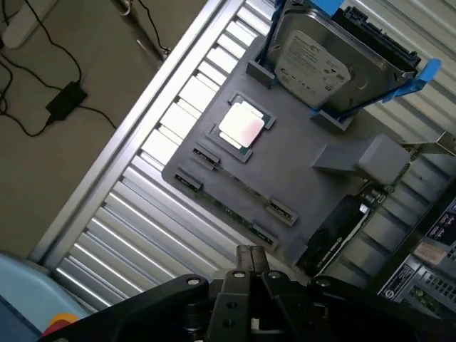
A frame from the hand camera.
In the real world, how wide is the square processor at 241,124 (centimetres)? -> approx. 4.3 centimetres
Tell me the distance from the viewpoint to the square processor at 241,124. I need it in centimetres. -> approx. 32.0 centimetres
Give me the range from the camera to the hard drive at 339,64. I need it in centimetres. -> approx. 21.5 centimetres
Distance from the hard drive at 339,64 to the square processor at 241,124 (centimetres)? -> approx. 13.0 centimetres
